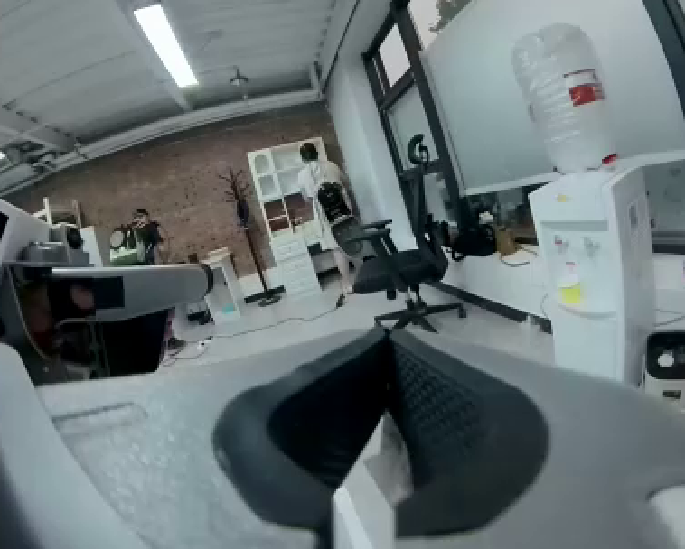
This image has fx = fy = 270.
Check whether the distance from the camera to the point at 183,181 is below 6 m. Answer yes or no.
yes

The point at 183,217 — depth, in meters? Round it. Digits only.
3.4

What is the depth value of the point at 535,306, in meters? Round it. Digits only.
1.3

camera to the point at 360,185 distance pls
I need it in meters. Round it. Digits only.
3.3

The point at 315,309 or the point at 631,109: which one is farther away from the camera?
point at 315,309

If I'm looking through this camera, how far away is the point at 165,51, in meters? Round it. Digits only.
1.6

